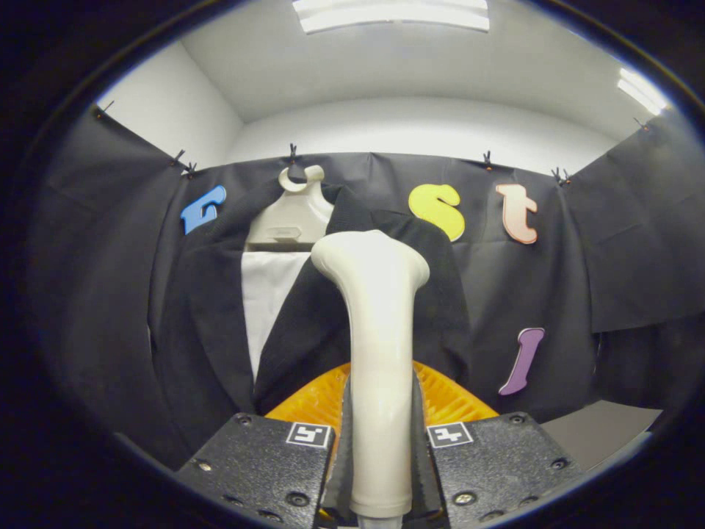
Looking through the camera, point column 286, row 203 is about 30.3cm away.
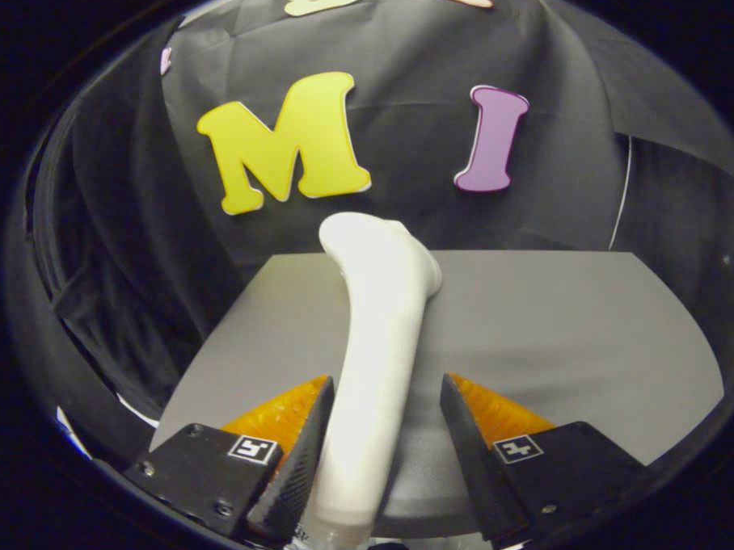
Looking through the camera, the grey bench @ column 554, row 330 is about 15.9cm away.
